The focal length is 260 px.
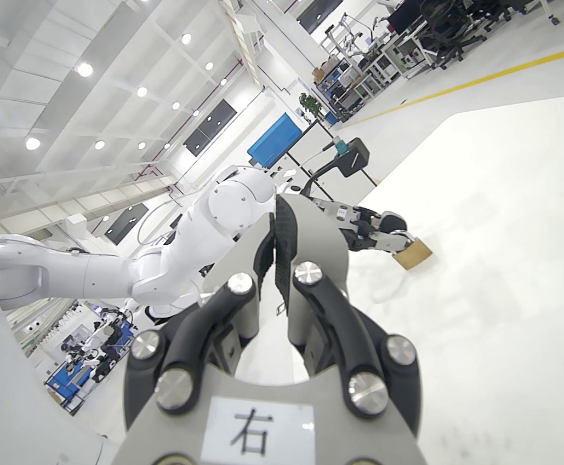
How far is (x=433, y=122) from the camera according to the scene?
2678 mm

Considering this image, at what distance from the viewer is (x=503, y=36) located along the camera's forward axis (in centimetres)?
277.2

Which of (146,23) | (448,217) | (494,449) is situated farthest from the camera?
(146,23)

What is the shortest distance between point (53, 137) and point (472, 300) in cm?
534.2

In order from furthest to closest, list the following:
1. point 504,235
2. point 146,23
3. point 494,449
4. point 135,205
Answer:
point 135,205 > point 146,23 > point 504,235 > point 494,449

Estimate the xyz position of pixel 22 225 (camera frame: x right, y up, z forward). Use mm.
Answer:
(-4716, 89, 4121)

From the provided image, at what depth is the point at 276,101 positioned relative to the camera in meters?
5.752

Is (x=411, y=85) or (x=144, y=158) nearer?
(x=411, y=85)

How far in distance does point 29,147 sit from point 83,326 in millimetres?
3314

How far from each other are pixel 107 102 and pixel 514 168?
5382 millimetres

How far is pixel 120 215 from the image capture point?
18.641 ft

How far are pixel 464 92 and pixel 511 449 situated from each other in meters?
3.353

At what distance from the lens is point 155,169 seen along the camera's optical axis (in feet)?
19.865

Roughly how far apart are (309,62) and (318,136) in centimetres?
400.9

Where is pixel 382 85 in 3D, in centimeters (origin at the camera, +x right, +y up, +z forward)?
(217.5, 317.0, 547.8)

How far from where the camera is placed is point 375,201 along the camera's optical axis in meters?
0.641

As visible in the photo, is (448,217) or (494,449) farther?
(448,217)

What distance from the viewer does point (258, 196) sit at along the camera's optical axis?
0.376 m

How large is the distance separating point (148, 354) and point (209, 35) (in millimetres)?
6320

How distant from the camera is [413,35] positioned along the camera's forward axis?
3807 millimetres

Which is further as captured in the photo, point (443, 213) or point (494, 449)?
point (443, 213)

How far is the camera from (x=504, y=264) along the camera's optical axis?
0.289 meters

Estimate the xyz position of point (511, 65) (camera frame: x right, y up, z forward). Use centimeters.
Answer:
(202.1, 145.3, 217.6)
